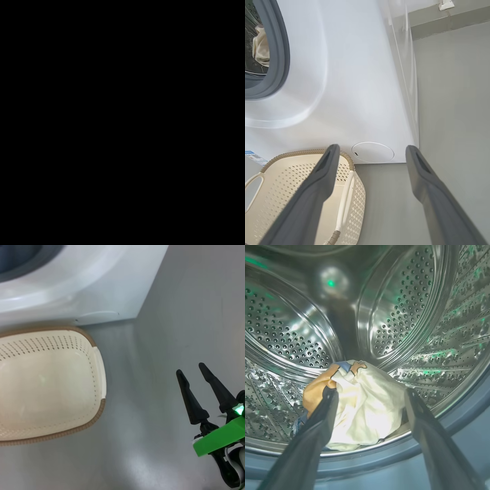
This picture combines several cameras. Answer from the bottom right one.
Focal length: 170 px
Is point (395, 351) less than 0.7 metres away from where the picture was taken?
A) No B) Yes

B) Yes

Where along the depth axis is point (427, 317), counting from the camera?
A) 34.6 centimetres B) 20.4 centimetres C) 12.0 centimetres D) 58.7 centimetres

A) 34.6 centimetres

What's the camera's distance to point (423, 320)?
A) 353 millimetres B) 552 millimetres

A) 353 millimetres

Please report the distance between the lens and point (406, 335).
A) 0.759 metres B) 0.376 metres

B) 0.376 metres

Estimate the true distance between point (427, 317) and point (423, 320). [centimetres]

1.0 centimetres

